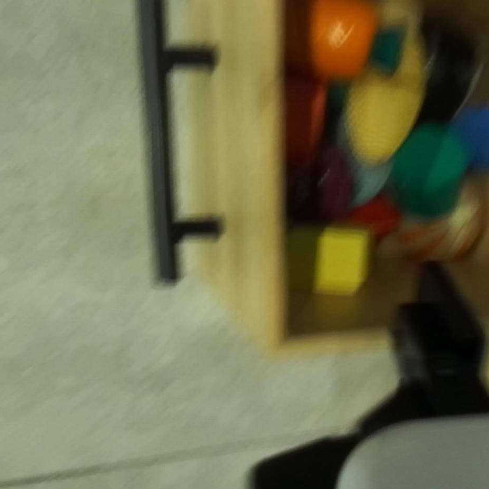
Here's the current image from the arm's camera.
### What does the green round block at (427, 169) measure across?
3.9 cm

### Tell me the distance between the orange ball at (340, 35) and the yellow cube at (340, 258).
10.2 cm

### If I drew a straight line from the green round block at (427, 169) to the black bar handle at (160, 150), how long would it be?
13.9 cm

